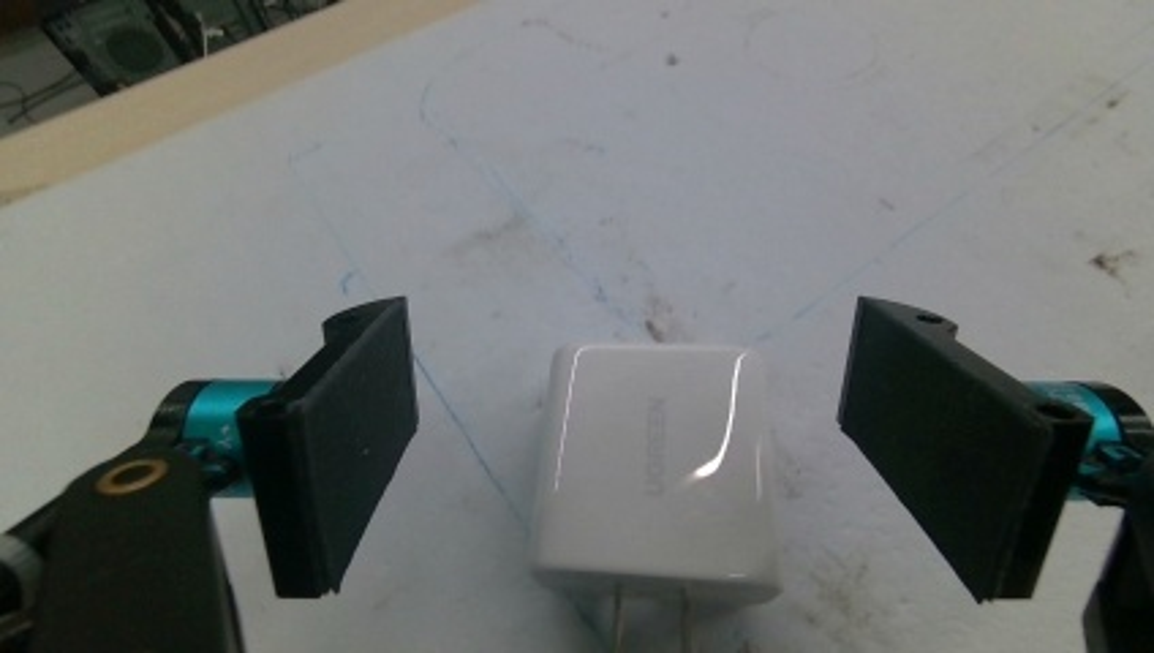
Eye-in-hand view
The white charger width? 4.4 centimetres.
